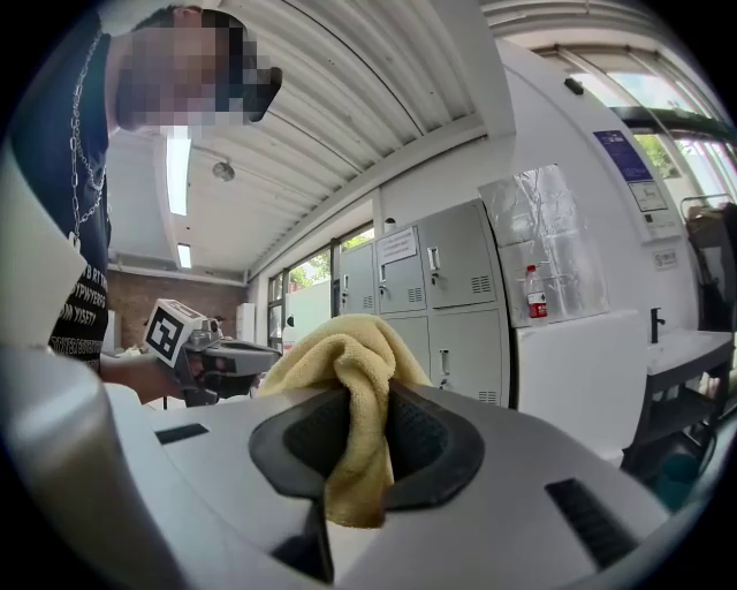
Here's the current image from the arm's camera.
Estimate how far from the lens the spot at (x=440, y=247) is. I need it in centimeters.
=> 74.4 centimeters
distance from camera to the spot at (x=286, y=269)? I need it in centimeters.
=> 354.3 centimeters
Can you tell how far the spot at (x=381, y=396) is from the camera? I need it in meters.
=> 0.093 meters
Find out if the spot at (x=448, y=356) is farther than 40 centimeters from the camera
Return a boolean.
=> true
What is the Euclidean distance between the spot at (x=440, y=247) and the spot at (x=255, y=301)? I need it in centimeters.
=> 448.9 centimeters
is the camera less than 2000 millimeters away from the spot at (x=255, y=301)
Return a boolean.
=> false
